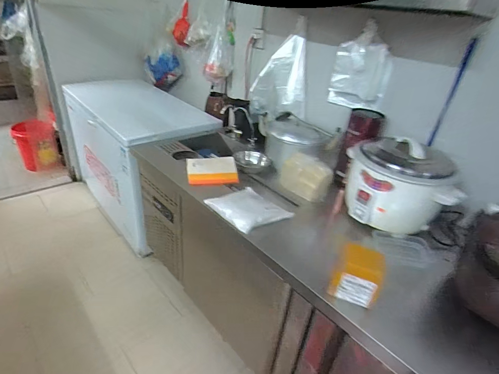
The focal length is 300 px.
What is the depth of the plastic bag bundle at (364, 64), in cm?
122.6
